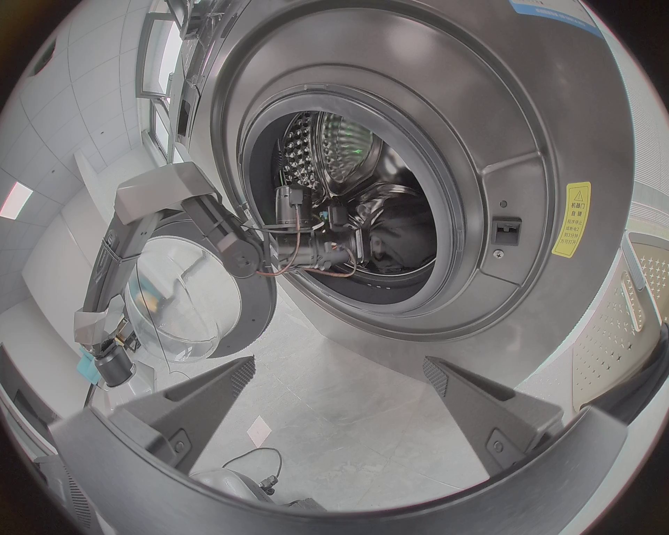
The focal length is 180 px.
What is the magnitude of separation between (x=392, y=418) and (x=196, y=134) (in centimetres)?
75.7

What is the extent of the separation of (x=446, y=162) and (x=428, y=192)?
2.6cm

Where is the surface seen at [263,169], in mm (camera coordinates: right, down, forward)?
(-112, -153, 252)

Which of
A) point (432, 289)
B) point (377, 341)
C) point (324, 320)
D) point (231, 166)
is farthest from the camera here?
point (324, 320)

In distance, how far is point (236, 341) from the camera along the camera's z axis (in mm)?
429

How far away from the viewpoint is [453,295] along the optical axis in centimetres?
17.2

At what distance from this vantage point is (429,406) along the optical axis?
0.35 meters

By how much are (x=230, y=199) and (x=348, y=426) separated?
633 millimetres

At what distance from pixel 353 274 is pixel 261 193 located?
0.23 metres

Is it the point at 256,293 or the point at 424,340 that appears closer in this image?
the point at 424,340

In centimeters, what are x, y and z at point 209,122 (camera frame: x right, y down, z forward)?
(-18.3, -21.0, 18.4)

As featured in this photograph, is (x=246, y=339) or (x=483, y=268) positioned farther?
(x=246, y=339)

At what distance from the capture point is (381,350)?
15.82 inches

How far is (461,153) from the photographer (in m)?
0.09

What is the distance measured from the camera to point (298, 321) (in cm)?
80.9

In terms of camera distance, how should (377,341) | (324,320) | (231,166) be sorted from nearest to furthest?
(231,166)
(377,341)
(324,320)

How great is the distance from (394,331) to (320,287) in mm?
166

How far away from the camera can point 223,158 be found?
24.0 centimetres

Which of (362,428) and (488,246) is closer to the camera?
(488,246)

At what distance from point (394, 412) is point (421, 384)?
0.11 m

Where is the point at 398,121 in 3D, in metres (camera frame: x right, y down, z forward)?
(0.042, -0.096, 0.096)

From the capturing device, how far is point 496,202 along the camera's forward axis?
0.09 meters

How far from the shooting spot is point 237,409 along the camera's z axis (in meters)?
0.54
